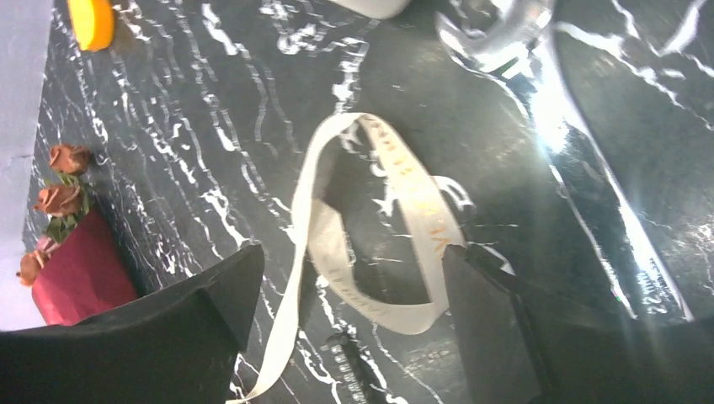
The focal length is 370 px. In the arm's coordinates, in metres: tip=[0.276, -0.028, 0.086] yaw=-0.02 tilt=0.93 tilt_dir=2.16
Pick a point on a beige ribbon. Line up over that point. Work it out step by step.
Beige ribbon: at (432, 226)
Where the gripper would land: (417, 222)
Gap right in the image: about 0.009 m
Gap up in the image: about -0.002 m
Image right, in the arm's axes = (cos(yaw), sin(yaw)) = (cos(-0.02), sin(-0.02)) = (1.000, -0.020)
Image up, in the arm's axes = (-sin(yaw), cos(yaw)) = (0.020, 1.000)
Move = gap right * image right + gap up * image up = 0.009 * (1.000, -0.020) + (-0.002) * (0.020, 1.000) = (0.009, -0.002) m
Goal = tip + move = (0.276, -0.028) + (0.009, -0.002) = (0.285, -0.030) m
Length of the move = sqrt(0.009^2 + (-0.002)^2) = 0.009 m
Already lined up (within 0.02 m)? 0.009 < 0.02, so yes
